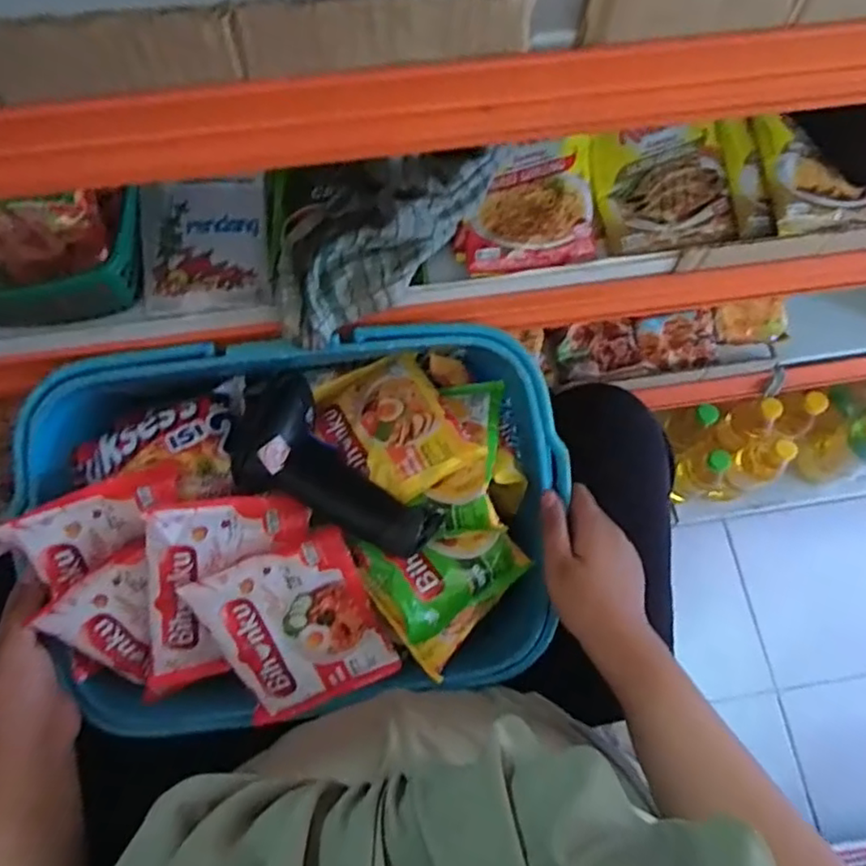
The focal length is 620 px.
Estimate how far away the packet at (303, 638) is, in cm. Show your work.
Opposite edges: (226, 660), (367, 592)
Actual span: about 11.7 cm
Span in the image = sqrt((367 - 226)^2 + (660 - 592)^2) = 157 px
Depth = focal length * actual span / span in the image = 620 * 11.7 / 157 = 46.2 cm
